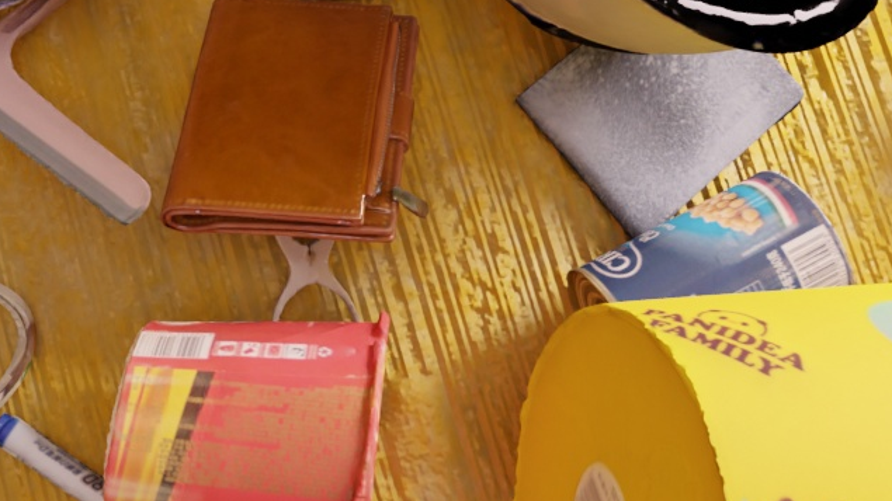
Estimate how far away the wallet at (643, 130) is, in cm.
65.4
